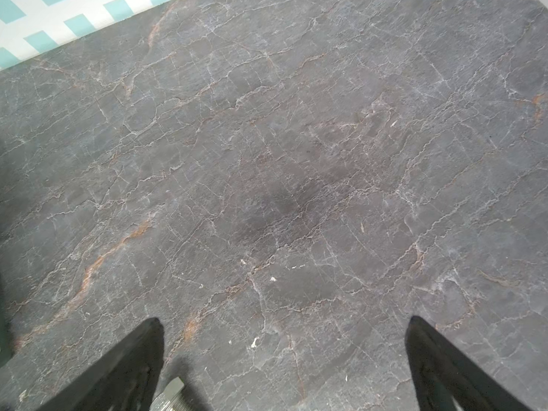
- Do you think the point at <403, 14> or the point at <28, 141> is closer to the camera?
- The point at <403, 14>.
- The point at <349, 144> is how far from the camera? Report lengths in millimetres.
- Approx. 234mm.
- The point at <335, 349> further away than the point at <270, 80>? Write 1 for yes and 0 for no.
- 0
